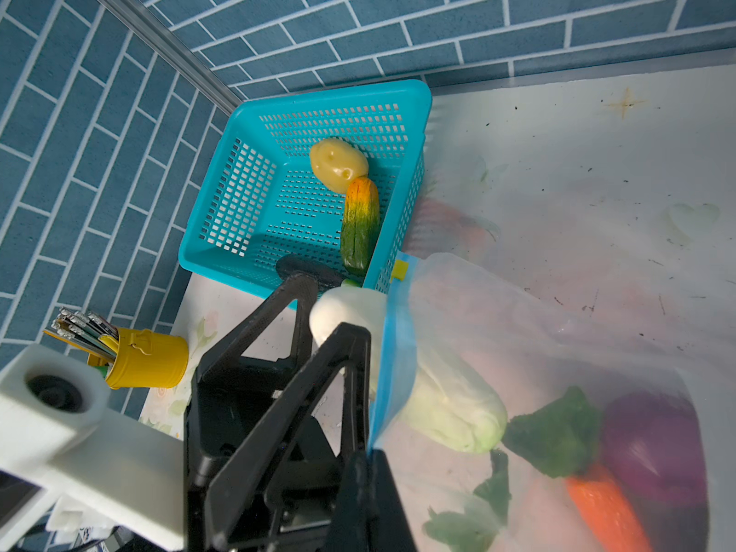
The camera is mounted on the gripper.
Question: Pixel column 593, row 105 to pixel column 234, row 178, how far?
(A) 50.3 cm
(B) 30.1 cm
Answer: A

Question: What is the distance between the camera and pixel column 234, row 178?
(A) 21.0 cm
(B) 33.1 cm
(C) 13.3 cm
(D) 52.2 cm
Answer: D

Question: What distance separates pixel column 599, row 69 from pixel column 75, row 378?
(A) 52.3 cm
(B) 30.3 cm
Answer: A

Question: Using depth, how far is pixel column 46, row 421 from pixel column 478, row 267?
(A) 67.6 cm
(B) 127.0 cm
(C) 36.0 cm
Answer: C

Question: Find the distance between pixel column 175, row 196 and the camera.
(A) 106.2 cm
(B) 63.7 cm
Answer: B

Question: Would pixel column 599, row 69 be farther from the viewpoint than pixel column 75, row 378?
(A) No
(B) Yes
Answer: B

Question: Say which is more distant from the camera: pixel column 46, row 421 or pixel column 593, row 105.
(A) pixel column 593, row 105
(B) pixel column 46, row 421
Answer: A

Question: Estimate depth: pixel column 478, row 267.
(A) 36.7 cm
(B) 70.4 cm
(C) 135.1 cm
Answer: A

